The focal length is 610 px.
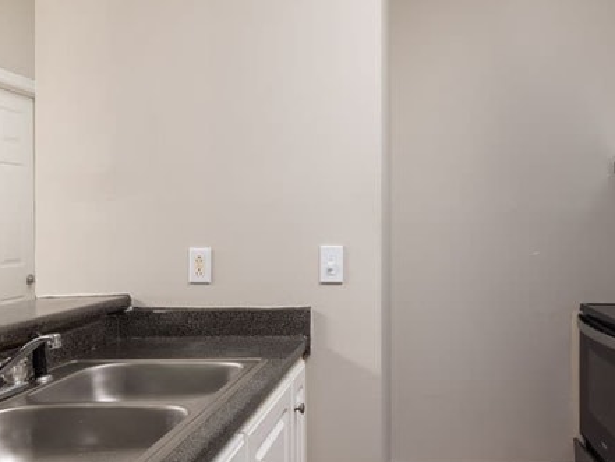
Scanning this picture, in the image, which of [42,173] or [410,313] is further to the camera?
[410,313]

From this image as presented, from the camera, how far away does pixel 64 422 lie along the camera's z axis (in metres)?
1.38

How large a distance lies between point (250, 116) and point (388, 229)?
31.7 inches

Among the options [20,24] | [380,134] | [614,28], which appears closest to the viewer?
[380,134]

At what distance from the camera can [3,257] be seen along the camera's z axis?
360 cm

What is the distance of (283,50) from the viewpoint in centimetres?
195

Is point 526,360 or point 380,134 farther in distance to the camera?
point 526,360

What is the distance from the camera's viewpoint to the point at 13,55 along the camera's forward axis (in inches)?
140

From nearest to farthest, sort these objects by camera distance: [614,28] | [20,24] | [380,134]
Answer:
[380,134]
[614,28]
[20,24]

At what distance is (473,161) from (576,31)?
2.47 ft

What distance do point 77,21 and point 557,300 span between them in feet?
7.14

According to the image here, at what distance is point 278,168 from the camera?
1.95 metres

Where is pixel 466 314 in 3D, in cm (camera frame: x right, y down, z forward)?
(74, 39, 271)

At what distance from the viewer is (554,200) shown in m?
2.64

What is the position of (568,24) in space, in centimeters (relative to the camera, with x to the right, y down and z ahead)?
(119, -94, 262)

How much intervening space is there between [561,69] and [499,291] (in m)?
1.05

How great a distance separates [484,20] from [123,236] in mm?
1827

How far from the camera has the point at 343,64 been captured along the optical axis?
6.27 feet

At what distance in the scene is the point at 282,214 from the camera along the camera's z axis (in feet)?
6.41

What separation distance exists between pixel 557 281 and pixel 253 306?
1467 millimetres

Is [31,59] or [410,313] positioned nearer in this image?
[410,313]

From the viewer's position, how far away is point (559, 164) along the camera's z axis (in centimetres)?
263

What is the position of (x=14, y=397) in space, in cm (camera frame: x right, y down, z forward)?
(-63, 36, 144)
